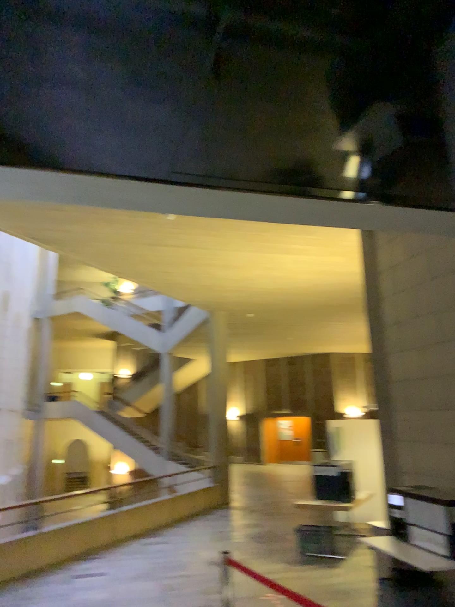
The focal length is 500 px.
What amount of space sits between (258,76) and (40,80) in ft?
2.16

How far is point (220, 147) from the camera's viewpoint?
1.97 m

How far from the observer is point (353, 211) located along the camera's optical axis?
8.25 feet

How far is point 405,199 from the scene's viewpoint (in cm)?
246

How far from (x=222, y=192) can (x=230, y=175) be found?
0.13 metres

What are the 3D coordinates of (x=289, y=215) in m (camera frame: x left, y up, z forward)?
(-0.31, 0.41, 2.52)

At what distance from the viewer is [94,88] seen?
155 cm

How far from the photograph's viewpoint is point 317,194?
2.37 metres

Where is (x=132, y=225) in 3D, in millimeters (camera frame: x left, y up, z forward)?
(480, 367, 2578)

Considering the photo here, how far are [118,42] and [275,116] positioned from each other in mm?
582

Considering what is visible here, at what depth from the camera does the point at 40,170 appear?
2082 mm

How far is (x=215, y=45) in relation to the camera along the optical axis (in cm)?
143

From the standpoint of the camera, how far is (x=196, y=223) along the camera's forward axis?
8.50 feet

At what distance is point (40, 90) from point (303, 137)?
3.00ft

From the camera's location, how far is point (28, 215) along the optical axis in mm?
2475

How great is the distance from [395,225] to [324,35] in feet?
4.46

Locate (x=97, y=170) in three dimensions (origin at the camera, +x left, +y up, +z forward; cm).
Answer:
(54, 52, 208)
